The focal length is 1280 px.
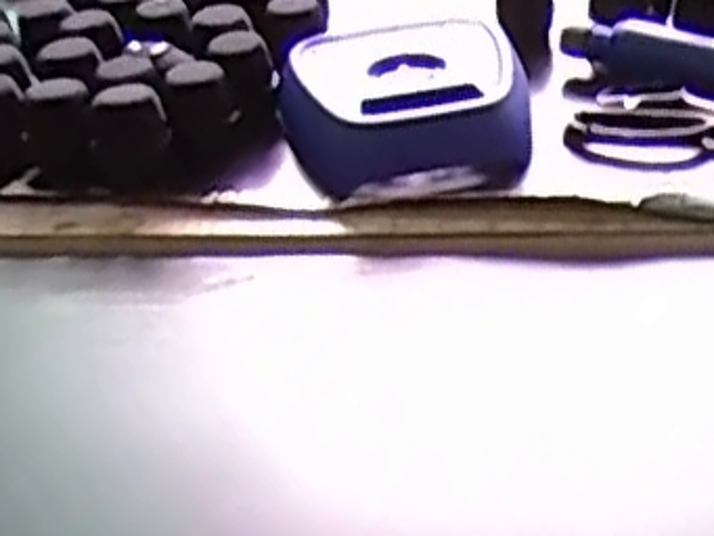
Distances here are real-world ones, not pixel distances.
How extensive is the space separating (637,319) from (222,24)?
37.3 cm

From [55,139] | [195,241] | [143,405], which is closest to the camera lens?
[143,405]

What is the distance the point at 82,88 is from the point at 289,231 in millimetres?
184

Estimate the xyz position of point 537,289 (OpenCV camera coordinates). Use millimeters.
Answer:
(106, 13, 751)

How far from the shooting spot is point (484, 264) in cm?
75.4

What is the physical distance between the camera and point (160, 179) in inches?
34.13

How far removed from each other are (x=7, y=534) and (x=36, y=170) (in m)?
0.272

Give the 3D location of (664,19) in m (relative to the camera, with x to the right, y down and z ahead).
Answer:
(0.220, -0.178, 0.907)

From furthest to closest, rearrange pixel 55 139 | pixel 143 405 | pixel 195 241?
pixel 55 139 > pixel 195 241 > pixel 143 405

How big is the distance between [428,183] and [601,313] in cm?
15.0

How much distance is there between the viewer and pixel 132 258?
0.791 m

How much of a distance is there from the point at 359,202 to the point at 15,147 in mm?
234

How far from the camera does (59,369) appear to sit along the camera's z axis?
73.7cm

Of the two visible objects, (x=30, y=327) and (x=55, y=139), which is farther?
(x=55, y=139)

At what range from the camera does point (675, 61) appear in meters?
0.845

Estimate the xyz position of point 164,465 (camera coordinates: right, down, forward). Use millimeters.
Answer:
(-104, 108, 708)

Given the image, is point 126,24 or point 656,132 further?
point 126,24

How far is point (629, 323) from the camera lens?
75.1cm

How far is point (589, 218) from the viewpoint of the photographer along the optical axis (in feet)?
2.467

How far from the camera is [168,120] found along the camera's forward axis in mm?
854

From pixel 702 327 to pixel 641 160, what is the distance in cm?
13.6

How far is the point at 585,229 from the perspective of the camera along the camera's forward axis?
745mm

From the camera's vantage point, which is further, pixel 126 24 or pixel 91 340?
pixel 126 24
